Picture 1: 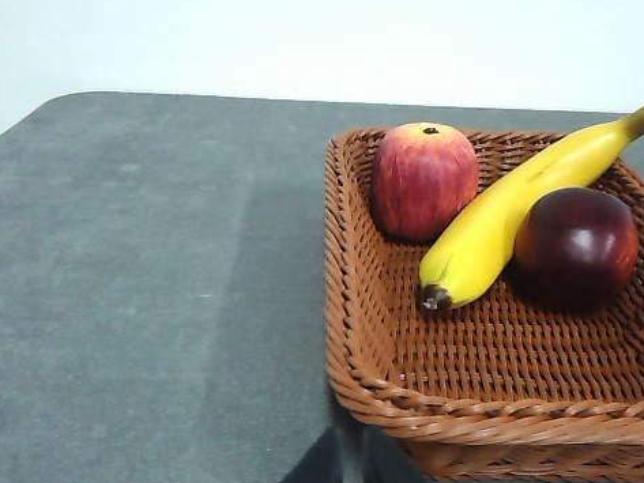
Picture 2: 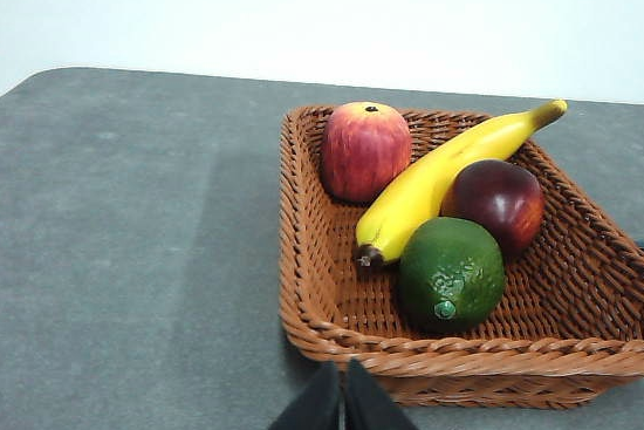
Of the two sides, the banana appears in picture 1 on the right.
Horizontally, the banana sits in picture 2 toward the right.
